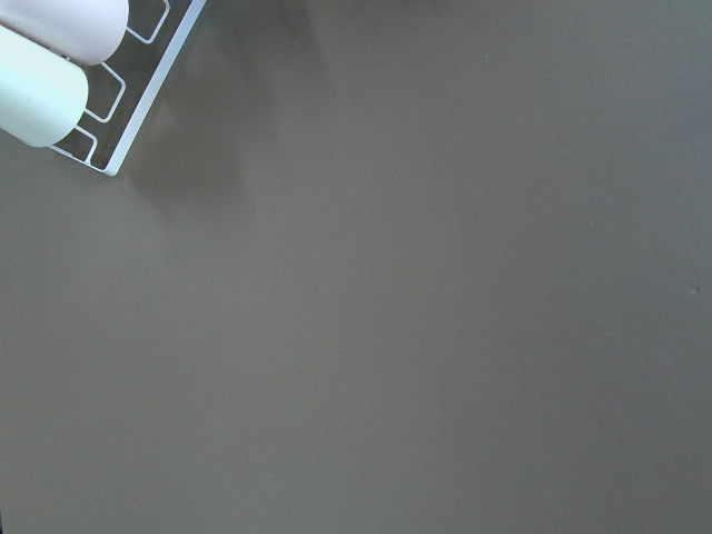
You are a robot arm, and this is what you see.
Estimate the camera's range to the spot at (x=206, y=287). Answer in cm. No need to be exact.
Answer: 45 cm
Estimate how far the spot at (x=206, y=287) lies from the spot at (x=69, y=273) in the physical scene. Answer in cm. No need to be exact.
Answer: 14 cm
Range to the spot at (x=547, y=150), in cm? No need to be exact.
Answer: 40 cm
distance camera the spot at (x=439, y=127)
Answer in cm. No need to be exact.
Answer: 42 cm
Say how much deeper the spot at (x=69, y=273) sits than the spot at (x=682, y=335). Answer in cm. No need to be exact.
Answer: 12 cm
